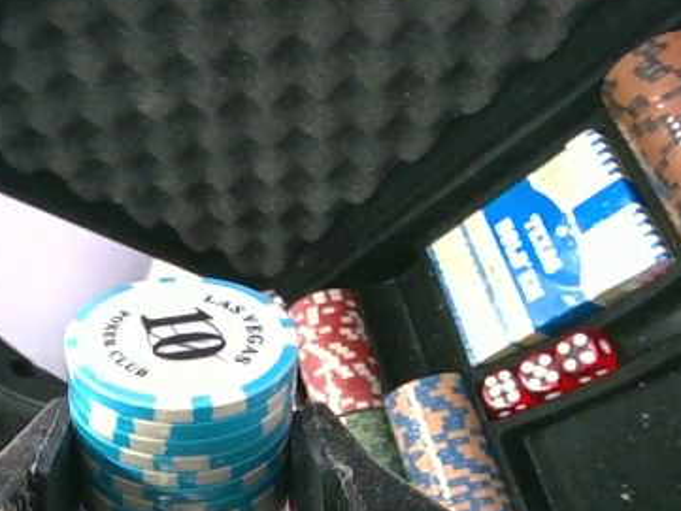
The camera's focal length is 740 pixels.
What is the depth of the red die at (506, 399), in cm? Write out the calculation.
Physical size ≈ 2.0 cm
Endpoints: (485, 378), (520, 412)
Size in the image = √((520 − 485)² + (412 − 378)²) = 49 px
Depth = focal length × physical size / size in the image = 740 × 2.0 / 49 = 30.2 cm
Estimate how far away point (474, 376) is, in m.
0.33
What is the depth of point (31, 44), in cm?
29.6
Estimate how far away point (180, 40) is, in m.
0.30
